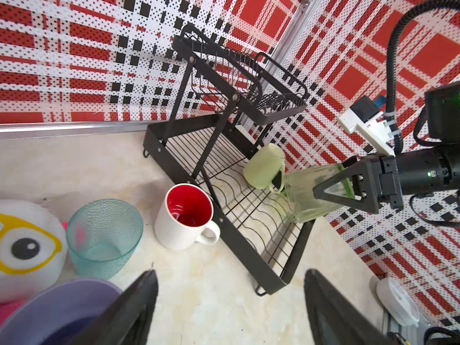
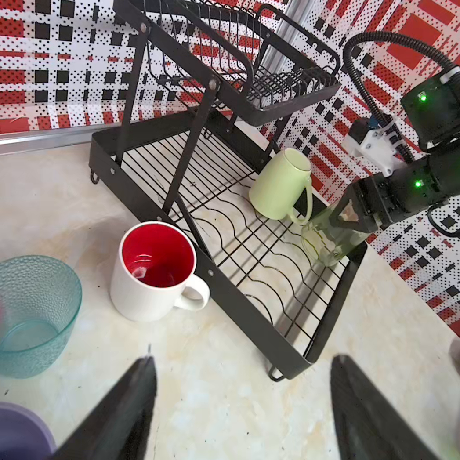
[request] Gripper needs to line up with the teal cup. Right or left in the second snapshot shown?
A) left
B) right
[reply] A
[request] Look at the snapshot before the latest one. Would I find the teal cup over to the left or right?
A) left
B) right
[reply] A
